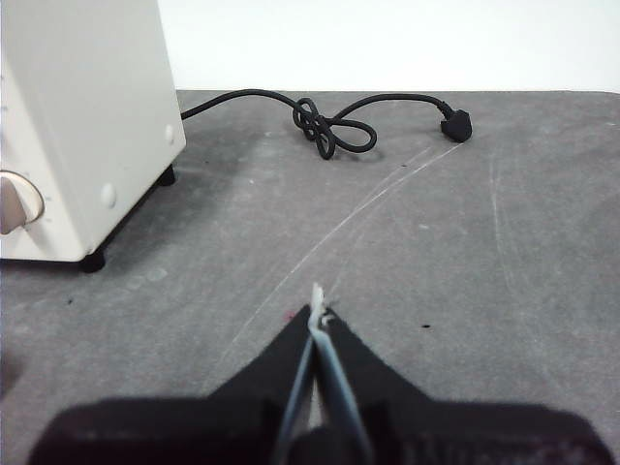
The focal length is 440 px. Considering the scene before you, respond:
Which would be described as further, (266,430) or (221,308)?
(221,308)

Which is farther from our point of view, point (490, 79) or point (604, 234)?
point (490, 79)

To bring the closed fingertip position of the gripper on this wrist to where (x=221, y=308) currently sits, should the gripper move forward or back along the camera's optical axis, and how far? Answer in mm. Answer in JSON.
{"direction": "forward", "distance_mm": 167}

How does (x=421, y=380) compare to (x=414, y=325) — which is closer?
(x=421, y=380)

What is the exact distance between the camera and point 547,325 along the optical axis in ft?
0.927

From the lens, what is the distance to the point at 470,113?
617mm

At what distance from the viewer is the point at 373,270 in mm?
332

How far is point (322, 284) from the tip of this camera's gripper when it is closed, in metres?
0.187

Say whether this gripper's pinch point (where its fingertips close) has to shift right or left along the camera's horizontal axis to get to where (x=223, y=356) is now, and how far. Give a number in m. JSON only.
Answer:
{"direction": "left", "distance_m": 0.057}

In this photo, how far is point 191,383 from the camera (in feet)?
0.821

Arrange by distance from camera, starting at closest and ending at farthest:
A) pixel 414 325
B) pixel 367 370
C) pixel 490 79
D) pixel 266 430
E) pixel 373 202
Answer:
pixel 266 430 < pixel 367 370 < pixel 414 325 < pixel 373 202 < pixel 490 79

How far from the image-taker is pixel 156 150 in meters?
0.398

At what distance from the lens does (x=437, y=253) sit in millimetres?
350

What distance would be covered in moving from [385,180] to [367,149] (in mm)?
52

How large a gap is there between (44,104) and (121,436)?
257 millimetres

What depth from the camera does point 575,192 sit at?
427mm

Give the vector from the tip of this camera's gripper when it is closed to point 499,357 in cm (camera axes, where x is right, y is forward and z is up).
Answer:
(10.9, 12.9, -5.0)

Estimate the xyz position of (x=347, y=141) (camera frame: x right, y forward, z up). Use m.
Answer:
(0.036, 0.537, 0.110)

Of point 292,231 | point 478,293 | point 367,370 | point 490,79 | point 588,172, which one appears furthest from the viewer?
point 490,79

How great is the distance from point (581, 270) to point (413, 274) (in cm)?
12.5

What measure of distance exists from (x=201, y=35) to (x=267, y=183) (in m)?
0.374

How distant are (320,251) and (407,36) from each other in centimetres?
46.5

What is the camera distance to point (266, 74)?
2.367 feet

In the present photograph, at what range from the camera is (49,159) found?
259mm

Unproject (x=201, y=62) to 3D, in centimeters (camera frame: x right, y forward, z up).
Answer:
(-18.9, 71.7, 27.6)

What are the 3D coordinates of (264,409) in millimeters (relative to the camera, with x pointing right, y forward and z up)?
(-7, 58, -24)

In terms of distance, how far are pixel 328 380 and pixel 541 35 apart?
2.360 ft
